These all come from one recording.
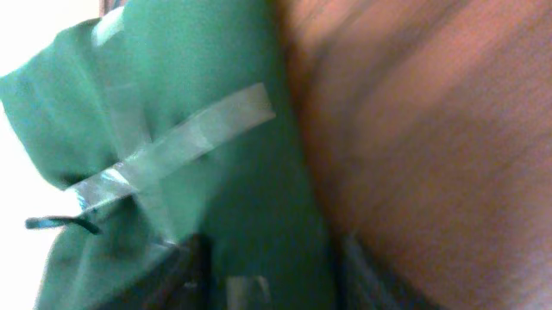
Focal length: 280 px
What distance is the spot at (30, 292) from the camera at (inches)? 10.0
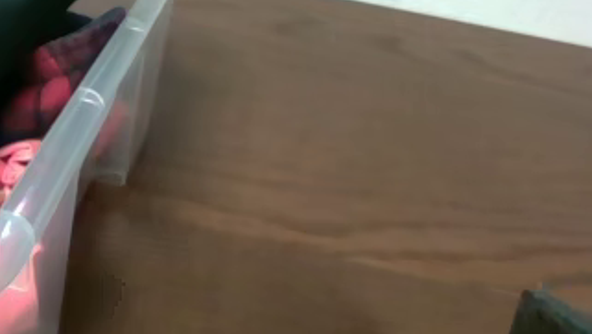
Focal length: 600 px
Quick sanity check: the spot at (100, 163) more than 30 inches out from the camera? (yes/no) No.
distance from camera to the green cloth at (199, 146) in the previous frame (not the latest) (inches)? 3.9
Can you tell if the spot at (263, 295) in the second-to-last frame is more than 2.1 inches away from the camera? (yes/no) Yes.
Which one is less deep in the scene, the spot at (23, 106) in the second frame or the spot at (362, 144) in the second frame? spot at (23, 106) in the second frame
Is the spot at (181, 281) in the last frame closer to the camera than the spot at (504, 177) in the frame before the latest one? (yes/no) No.
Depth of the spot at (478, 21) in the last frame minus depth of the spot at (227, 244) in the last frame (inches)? 11.3
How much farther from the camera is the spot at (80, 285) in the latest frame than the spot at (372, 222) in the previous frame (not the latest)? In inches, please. 7.9
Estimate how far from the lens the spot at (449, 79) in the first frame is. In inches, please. 3.1
